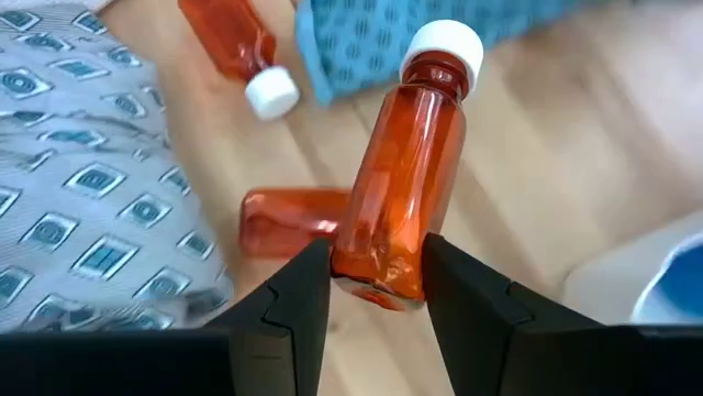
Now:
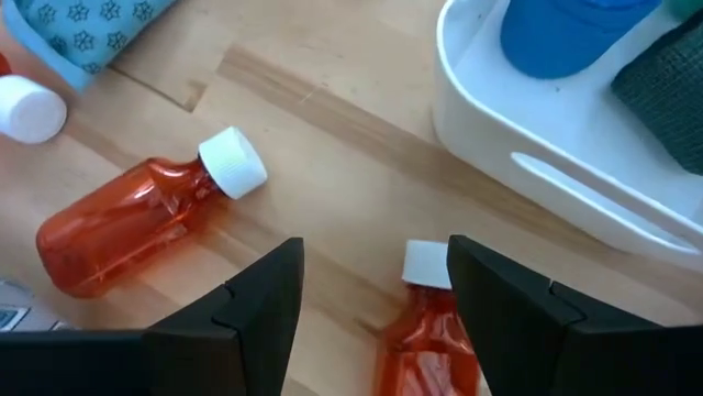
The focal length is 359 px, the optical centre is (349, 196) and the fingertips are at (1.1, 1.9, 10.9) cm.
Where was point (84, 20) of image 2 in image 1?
[354, 60]
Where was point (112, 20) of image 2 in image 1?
[373, 70]
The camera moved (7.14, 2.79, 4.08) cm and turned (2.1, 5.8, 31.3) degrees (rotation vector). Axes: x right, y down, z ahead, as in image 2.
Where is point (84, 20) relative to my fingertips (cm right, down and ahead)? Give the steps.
Same point in image 1: (354, 60)
Lens distortion: small
Without the rotation = (354, 60) rotated by (-2.1, -5.8, -31.3) degrees = (251, 99)
Parallax in x = 251 - 84 = 167 px
Pixels from centre = 251 - 349 = -98 px
Depth = (focal length × move right - pixels from centre × move ahead) / parallax = (359 × 7.14 - (-98) × 4.08) / 167 = (2563.26 - (-399.84)) / 167 = 2963.1 / 167 = 17.7 cm
Right of the camera ≈ -13.3 cm
Down from the camera ≈ -8.8 cm
From the fingertips = (right, down, depth) - fingertips = (-13.3, -8.8, 17.7) - (1.1, 1.9, 10.9) = (-14.4, -10.7, 6.8) cm
Between the fingers? no
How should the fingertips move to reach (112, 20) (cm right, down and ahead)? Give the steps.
Same point in image 1: (373, 70)
Lens distortion: small
Without the rotation = (373, 70) rotated by (-2.1, -5.8, -31.3) degrees = (273, 99)
Parallax in x = 273 - 112 = 161 px
Pixels from centre = 273 - 349 = -76 px
Depth = (focal length × move right - pixels from centre × move ahead) / parallax = (359 × 7.14 - (-76) × 4.08) / 161 = (2563.26 - (-310.08)) / 161 = 2873.34 / 161 = 17.8 cm
Right of the camera ≈ -11.9 cm
Down from the camera ≈ -8.8 cm
From the fingertips = (right, down, depth) - fingertips = (-11.9, -8.8, 17.8) - (1.1, 1.9, 10.9) = (-13.0, -10.7, 6.9) cm
Between the fingers? no
